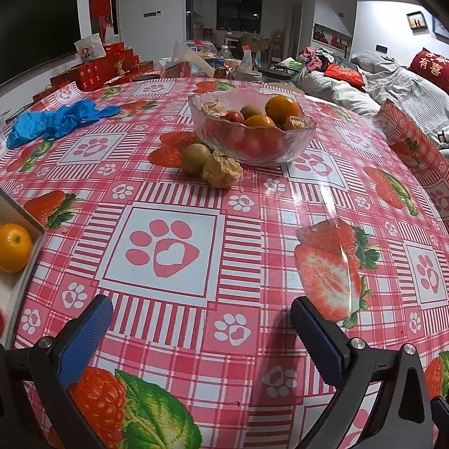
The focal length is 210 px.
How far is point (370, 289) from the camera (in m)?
0.115
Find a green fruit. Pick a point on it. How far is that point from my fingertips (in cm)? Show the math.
Where the fingertips would meet: at (200, 291), depth ≈ 13.1 cm
Green fruit: at (195, 159), depth ≈ 16.5 cm
Forward = object depth - fingertip depth = 16.5 - 13.1 = 3.4 cm
Right of the fingertips ≈ -0.4 cm
Down from the fingertips ≈ -9.7 cm
Straight-line distance = √(forward² + right² + down²) = √(3.4² + (-0.4)² + (-9.7)²) = 10.3 cm
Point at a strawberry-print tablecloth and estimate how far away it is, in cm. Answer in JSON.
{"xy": [170, 248], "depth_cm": 13.7}
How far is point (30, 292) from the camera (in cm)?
11.3
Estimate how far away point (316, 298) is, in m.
0.115
